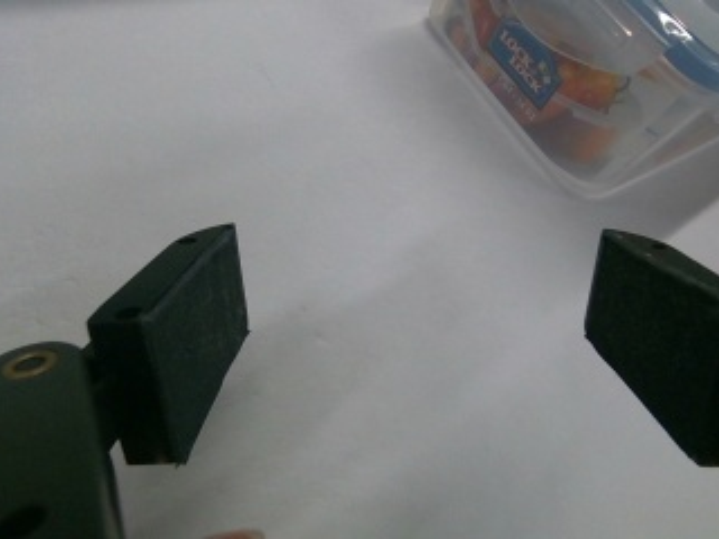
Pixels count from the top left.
Prompt: With the gripper opened to 3.1cm, will the blue side label fit between the fingers?
Response: Yes.

Prompt: Which of the box and the blue side label is at the front, depth-wise?
Response: The box, it seems.

